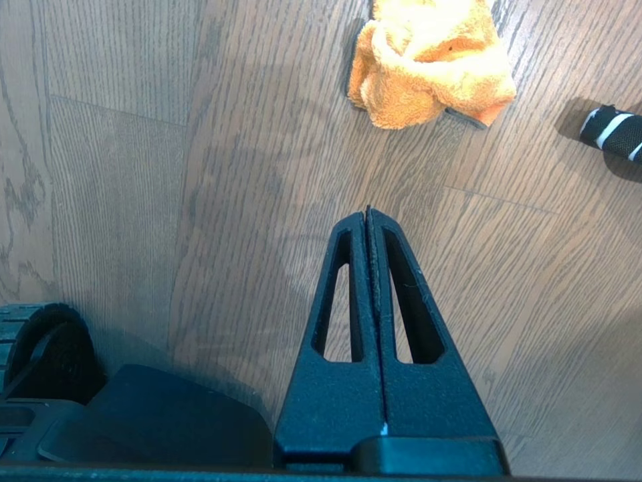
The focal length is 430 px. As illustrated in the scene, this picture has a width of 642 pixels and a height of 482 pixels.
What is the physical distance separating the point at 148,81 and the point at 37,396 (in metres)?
0.322

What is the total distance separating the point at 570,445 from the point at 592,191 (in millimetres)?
365

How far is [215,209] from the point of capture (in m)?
0.450

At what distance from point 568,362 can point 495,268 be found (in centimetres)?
16.9

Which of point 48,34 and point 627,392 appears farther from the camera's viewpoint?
point 627,392

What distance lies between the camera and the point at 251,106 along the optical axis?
1.318 ft

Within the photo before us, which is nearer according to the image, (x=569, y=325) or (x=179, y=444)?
(x=179, y=444)

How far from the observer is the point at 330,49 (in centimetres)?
37.5

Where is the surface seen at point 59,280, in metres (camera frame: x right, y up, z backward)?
(-0.302, -0.045, -0.501)

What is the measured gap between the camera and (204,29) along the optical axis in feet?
1.230

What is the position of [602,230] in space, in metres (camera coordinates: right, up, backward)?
(0.288, 0.011, -0.433)

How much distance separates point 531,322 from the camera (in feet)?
1.597

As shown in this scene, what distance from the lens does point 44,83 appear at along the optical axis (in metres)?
0.403

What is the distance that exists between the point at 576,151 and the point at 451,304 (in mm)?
199

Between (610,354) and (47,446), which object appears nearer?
(47,446)

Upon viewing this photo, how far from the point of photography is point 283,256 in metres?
0.468

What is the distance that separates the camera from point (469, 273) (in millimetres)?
463

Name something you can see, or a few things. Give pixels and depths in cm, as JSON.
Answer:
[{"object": "cloth", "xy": [429, 63], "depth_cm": 31.4}]
